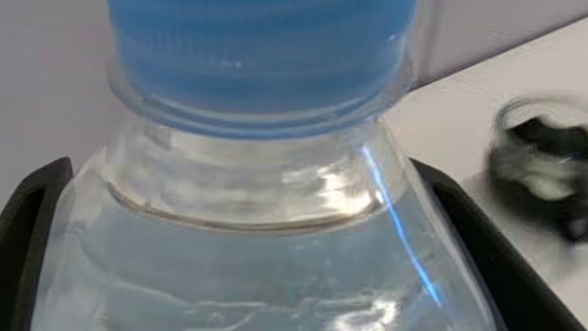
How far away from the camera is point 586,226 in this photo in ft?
1.37

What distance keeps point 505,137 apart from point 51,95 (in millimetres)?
260

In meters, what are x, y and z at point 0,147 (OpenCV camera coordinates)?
(-0.154, -0.010, 0.347)

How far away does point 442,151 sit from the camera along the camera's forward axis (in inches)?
19.88

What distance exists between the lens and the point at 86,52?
35.3 cm

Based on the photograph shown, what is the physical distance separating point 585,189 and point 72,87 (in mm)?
288

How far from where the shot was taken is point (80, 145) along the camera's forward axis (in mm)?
383

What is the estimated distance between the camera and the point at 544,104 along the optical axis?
46.5 cm

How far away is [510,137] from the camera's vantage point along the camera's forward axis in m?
0.43

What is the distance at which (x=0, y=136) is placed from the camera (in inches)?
13.56

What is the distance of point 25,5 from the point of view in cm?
31.8

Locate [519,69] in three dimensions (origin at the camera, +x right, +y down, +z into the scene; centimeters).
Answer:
(17.8, -7.6, 60.0)

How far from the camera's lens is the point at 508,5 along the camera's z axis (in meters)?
0.59

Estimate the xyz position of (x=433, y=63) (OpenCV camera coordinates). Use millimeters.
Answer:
(104, -78, 565)
